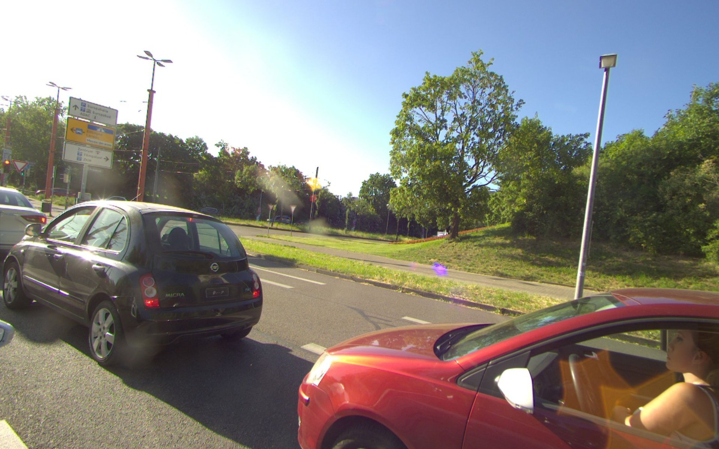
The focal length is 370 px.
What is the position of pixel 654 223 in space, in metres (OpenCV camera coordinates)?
(13.43, -0.50, 16.93)

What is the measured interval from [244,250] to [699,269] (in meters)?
18.5

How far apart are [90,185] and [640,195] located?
7337 centimetres

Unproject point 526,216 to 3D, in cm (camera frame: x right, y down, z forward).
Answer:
(985, -106, 2199)

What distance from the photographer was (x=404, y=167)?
24599 mm

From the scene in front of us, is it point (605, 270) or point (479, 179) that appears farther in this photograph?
point (479, 179)

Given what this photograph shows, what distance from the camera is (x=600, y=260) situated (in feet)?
55.7

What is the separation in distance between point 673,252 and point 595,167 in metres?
11.1

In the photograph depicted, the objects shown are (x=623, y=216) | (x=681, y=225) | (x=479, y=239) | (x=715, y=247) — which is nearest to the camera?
(x=715, y=247)

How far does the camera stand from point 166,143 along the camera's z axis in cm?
6371

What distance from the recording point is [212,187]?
242ft

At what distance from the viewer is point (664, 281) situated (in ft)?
46.9

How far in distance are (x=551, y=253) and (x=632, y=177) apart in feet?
21.2

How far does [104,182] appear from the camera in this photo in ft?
214

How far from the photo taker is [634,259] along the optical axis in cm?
1644

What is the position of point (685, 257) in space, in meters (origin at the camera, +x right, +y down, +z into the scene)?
(14.05, 0.98, 16.03)

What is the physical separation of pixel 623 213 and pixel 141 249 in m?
20.6

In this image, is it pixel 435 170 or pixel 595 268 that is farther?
pixel 435 170

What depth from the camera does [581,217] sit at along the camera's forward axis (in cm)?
1931

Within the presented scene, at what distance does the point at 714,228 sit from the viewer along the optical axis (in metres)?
15.3

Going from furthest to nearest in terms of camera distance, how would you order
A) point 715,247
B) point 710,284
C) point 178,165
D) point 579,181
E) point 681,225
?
point 178,165
point 579,181
point 681,225
point 715,247
point 710,284

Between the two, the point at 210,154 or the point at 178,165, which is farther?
the point at 210,154

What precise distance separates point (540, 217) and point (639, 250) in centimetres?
489
